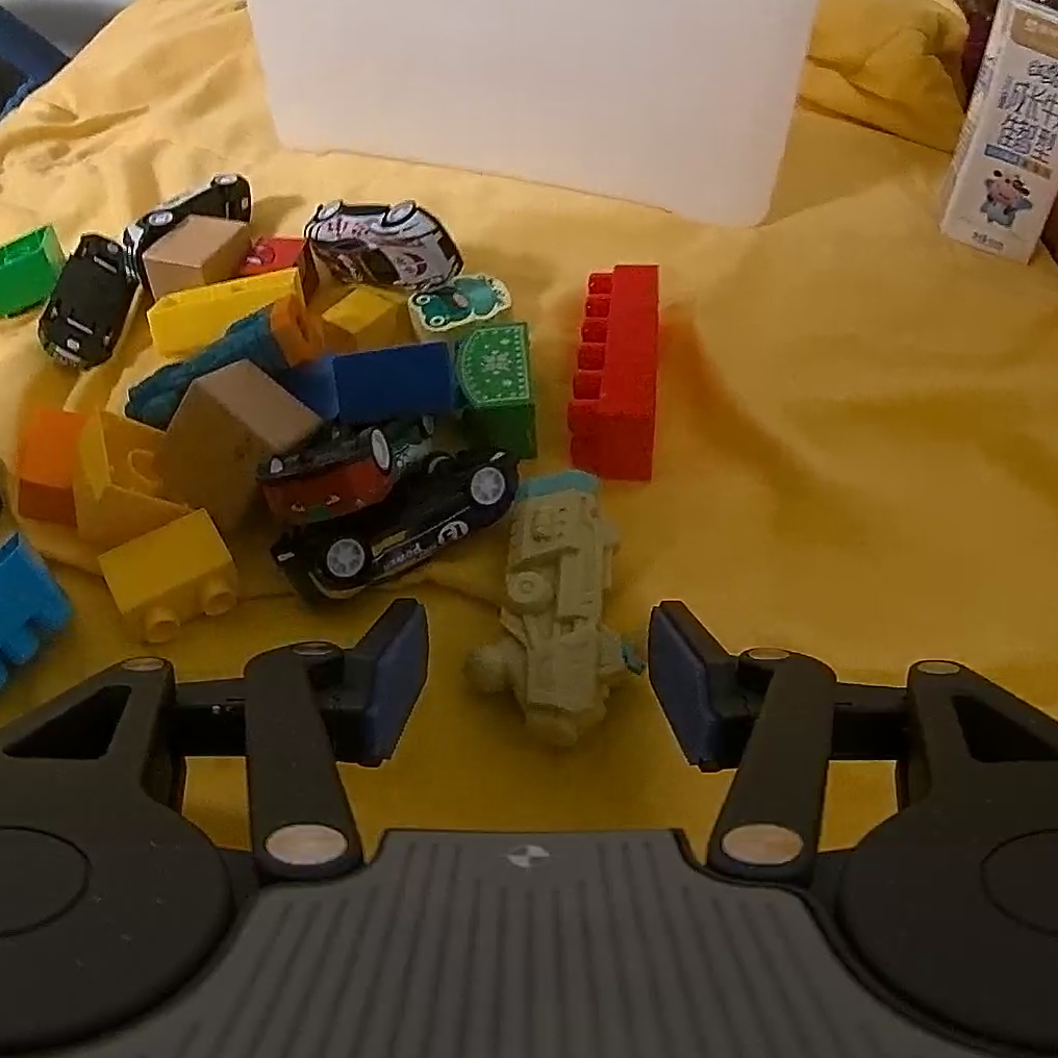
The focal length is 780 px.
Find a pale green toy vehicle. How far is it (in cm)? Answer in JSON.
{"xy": [559, 611], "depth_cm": 16.2}
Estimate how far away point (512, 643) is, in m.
0.163
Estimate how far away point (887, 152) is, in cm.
35.6
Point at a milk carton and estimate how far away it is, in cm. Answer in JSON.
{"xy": [1017, 132], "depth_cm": 27.4}
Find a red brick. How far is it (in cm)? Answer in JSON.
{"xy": [611, 372], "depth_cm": 20.6}
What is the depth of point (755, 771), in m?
0.068
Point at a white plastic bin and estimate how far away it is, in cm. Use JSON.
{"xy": [528, 49], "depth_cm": 26.8}
